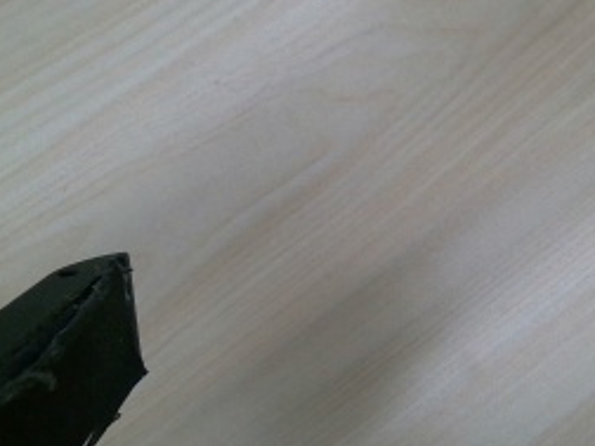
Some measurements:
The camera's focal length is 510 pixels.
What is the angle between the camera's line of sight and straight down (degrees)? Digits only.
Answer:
8
